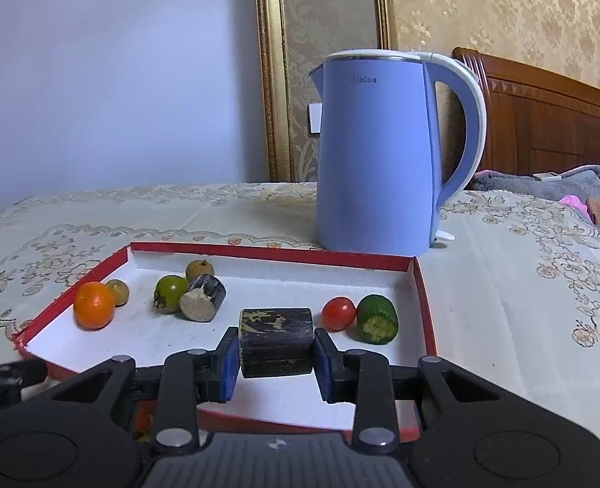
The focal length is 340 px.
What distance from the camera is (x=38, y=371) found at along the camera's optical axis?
0.564 ft

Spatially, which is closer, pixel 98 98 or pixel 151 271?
pixel 151 271

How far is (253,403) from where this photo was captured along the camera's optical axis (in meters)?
0.21

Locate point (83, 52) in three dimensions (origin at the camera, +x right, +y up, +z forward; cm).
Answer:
(-72.7, 67.0, 87.7)

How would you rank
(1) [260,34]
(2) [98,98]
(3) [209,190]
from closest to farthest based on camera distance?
(3) [209,190], (1) [260,34], (2) [98,98]

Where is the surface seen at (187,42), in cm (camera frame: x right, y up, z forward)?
(-34.5, 64.3, 91.9)

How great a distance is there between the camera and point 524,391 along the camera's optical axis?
19.6 cm

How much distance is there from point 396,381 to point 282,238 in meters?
0.36

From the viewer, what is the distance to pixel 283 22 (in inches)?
33.25

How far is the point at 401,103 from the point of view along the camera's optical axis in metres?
0.32

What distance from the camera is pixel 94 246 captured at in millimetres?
447

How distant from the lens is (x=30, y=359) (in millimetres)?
171

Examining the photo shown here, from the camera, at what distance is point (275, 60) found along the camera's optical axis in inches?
34.64

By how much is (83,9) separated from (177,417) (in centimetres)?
134.2

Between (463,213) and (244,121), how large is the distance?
770 millimetres

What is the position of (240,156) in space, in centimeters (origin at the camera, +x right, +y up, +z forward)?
(-19.1, 28.6, 108.8)

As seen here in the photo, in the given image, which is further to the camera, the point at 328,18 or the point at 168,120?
the point at 168,120

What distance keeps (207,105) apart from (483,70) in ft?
3.02

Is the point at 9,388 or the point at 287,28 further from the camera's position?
the point at 287,28

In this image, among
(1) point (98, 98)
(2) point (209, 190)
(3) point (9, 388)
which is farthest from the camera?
(1) point (98, 98)

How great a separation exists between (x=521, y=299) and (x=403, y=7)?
3.329 feet

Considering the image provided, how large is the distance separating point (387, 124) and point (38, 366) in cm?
37.3

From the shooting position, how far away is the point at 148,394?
84mm
